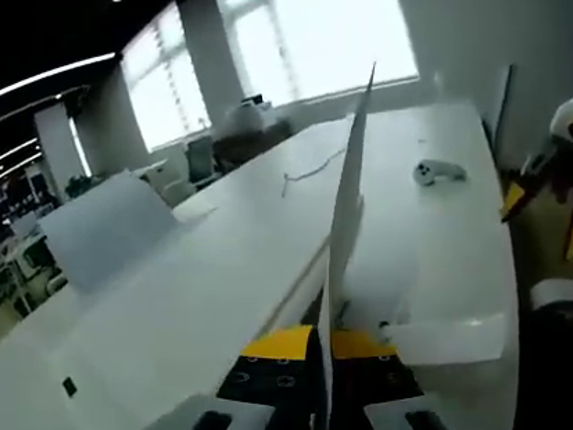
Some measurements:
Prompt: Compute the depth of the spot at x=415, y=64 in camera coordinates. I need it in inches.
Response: 75.0 inches

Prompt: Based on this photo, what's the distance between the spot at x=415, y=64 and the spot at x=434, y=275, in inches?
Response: 83.6 inches

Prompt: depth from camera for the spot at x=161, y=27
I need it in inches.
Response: 116.1 inches

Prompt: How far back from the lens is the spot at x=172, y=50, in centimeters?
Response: 303.7 centimeters

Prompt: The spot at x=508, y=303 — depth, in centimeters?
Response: 27.9 centimeters

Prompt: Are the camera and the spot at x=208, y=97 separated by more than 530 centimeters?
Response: no

